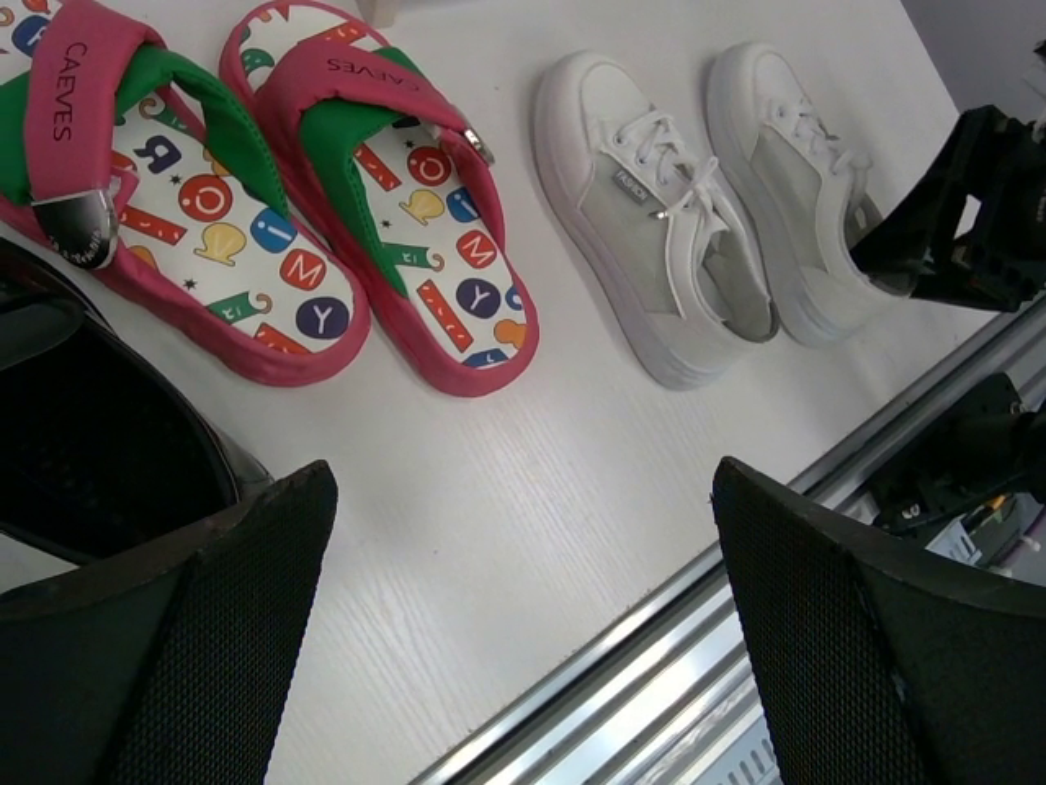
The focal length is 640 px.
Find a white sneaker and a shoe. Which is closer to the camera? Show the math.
White sneaker: at (656, 221), depth ≈ 39.5 cm
Shoe: at (115, 465), depth ≈ 29.7 cm
Compare the depths: 29.7 < 39.5
Closer: shoe
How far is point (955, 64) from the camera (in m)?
0.661
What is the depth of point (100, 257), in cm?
28.2
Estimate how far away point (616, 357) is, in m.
0.443
